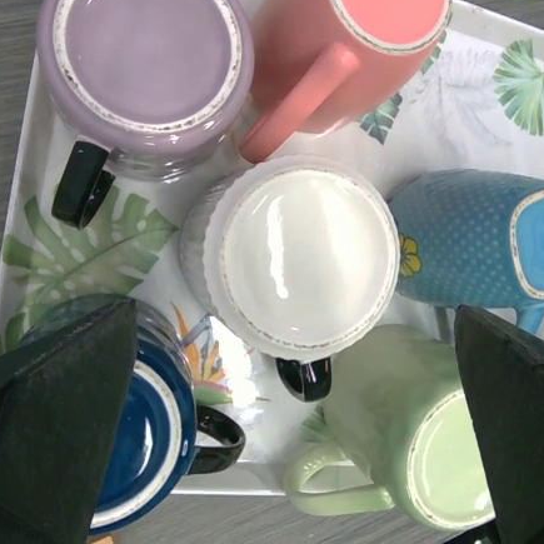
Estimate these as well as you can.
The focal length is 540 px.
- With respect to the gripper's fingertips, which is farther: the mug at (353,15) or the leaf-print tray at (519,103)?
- the leaf-print tray
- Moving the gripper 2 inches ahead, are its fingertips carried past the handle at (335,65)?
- nope
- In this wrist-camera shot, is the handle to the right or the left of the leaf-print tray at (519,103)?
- left
